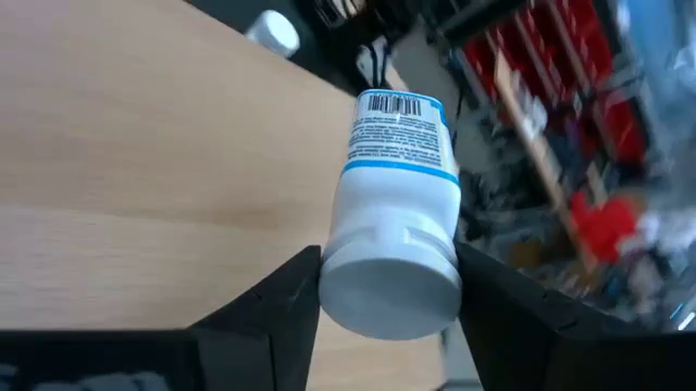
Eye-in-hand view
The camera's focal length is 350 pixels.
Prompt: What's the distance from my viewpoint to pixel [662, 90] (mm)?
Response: Approximately 3909 mm.

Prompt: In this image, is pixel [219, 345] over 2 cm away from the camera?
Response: Yes.

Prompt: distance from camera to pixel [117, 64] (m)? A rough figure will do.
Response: Approximately 0.13 m.

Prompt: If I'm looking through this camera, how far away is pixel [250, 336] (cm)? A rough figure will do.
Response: Approximately 5 cm.

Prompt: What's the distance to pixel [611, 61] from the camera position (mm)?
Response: Approximately 3725 mm.

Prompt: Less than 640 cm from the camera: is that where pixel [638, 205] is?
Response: Yes.

